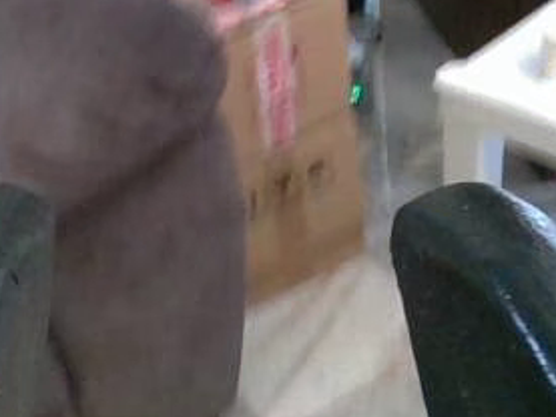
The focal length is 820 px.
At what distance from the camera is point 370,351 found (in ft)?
3.543

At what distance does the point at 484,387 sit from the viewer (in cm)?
8.0

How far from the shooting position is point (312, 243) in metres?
1.143

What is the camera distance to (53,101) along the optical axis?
0.612 meters

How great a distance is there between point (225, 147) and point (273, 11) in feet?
0.847

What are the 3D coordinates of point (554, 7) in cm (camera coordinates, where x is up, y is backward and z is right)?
(24.2, -100.9, 32.6)

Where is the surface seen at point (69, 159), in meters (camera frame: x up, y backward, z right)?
(0.039, -0.615, -0.162)

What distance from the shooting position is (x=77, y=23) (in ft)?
2.115

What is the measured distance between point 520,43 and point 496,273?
3.039ft

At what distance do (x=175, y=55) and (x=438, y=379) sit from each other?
57.4 centimetres

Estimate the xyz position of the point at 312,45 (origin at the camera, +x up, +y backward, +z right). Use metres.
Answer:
(0.199, -0.990, 0.039)

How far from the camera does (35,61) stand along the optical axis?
2.067 feet

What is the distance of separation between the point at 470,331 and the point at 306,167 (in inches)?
39.02

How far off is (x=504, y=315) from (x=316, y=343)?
103.7 centimetres

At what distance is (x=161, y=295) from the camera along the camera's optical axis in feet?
2.564

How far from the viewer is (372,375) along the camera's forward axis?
1.053 metres

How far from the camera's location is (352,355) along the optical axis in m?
1.077
